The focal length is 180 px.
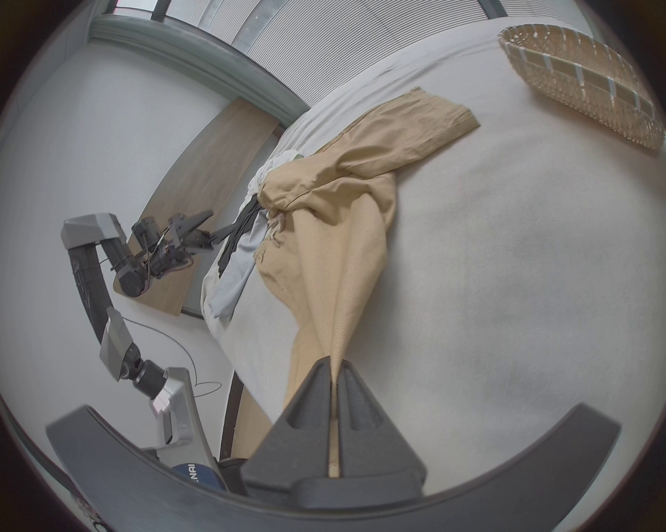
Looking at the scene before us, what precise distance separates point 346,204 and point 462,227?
0.131 meters

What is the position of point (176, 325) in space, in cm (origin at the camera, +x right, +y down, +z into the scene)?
(-89.5, 33.7, 79.5)

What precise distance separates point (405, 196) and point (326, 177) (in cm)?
10.5

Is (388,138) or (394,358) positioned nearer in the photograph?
(394,358)

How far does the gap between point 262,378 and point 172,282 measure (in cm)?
83.9

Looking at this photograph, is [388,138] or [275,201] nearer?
[388,138]

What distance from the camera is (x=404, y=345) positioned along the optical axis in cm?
13.3

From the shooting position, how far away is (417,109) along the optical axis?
0.718ft

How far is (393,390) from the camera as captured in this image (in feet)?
0.402

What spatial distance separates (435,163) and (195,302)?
112.9cm

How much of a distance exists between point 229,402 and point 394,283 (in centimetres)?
143.0

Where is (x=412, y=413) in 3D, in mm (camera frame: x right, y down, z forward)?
(60, 110, 104)

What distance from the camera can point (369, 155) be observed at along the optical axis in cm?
21.5

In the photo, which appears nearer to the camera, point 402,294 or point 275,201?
point 402,294

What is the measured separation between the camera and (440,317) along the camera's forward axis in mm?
121

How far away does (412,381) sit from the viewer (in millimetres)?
116

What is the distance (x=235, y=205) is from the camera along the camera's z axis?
3.187 ft

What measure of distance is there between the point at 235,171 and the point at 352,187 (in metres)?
1.086

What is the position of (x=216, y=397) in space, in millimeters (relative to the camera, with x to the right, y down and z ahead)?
(-764, 857, 886)

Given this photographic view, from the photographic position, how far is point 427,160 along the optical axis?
0.182m

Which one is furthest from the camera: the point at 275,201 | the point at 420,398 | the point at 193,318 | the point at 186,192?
the point at 193,318

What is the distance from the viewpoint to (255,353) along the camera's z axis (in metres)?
0.285

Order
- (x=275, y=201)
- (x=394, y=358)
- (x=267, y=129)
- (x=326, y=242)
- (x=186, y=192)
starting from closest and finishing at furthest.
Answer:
(x=394, y=358) → (x=326, y=242) → (x=275, y=201) → (x=186, y=192) → (x=267, y=129)
